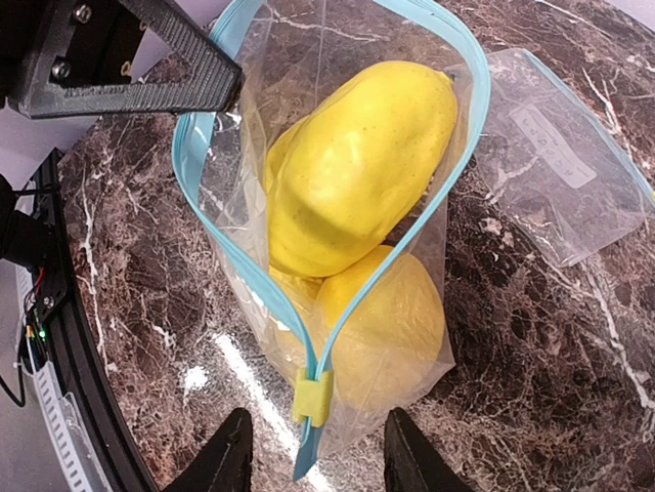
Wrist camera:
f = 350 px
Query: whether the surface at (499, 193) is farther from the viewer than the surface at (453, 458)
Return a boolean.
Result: true
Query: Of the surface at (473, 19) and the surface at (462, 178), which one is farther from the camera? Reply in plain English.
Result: My answer is the surface at (473, 19).
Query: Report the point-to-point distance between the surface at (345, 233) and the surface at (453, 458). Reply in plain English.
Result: About 6.3 in, straight-line.
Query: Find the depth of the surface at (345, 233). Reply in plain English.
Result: That's 5.4 in.
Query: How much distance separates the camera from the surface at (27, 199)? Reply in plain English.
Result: Looks like 17.0 in.
